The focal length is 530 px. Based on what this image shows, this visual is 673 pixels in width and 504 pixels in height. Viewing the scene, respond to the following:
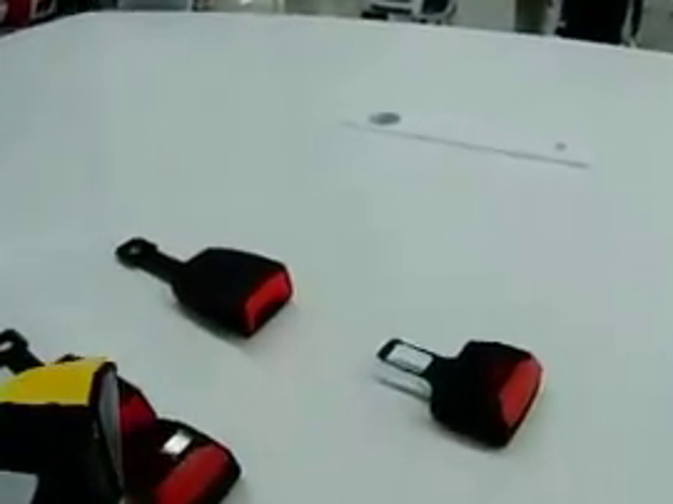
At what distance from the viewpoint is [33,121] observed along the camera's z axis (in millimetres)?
730

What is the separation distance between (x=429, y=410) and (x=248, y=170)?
0.34 m

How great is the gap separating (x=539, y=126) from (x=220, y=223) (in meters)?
0.40

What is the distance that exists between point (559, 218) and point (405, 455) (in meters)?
0.27

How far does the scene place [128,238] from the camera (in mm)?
440

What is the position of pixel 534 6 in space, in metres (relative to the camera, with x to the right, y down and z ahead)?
(1.277, -1.556, 2.965)

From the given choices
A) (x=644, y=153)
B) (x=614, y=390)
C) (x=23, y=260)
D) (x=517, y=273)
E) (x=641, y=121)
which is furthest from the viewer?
(x=641, y=121)

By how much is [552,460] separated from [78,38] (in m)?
1.58

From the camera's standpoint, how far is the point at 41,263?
409 millimetres

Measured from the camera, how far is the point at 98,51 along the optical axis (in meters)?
1.14

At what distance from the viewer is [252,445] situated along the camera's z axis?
267 mm

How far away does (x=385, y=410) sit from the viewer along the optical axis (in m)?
0.28

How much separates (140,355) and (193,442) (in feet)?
0.35

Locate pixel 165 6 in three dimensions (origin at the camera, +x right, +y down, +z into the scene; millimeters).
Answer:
(-610, -812, 1610)

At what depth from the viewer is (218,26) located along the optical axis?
1297 millimetres

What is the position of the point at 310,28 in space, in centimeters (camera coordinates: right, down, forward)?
(-7.0, -52.9, 118.2)

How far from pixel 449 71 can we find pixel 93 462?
2.757 feet

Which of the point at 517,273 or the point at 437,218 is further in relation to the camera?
the point at 437,218

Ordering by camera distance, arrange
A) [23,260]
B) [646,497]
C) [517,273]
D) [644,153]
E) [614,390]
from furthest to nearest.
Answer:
1. [644,153]
2. [23,260]
3. [517,273]
4. [614,390]
5. [646,497]

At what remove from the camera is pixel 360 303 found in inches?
14.23

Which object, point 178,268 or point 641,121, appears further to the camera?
point 641,121

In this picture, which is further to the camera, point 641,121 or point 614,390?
point 641,121

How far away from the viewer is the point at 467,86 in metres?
0.75
